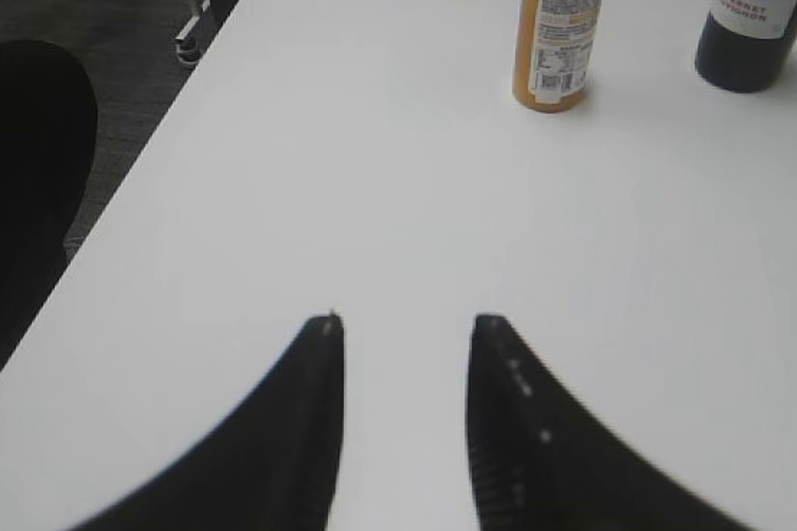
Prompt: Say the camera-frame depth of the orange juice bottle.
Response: Approx. 17.7 inches.

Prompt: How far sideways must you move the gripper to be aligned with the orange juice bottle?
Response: Right by 4.0 inches.

